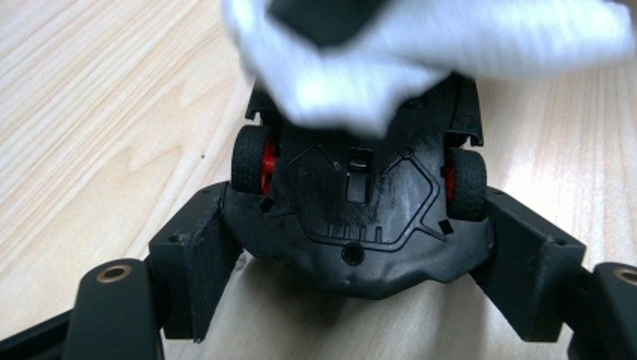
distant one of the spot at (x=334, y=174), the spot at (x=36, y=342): The spot at (x=334, y=174)
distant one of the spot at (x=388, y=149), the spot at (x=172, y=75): The spot at (x=172, y=75)
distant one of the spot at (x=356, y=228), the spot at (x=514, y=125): The spot at (x=514, y=125)
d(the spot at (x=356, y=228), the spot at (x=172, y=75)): 5.2 in
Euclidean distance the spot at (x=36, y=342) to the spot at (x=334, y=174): 2.4 in
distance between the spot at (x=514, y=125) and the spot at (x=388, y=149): 2.9 in
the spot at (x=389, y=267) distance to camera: 2.7 in
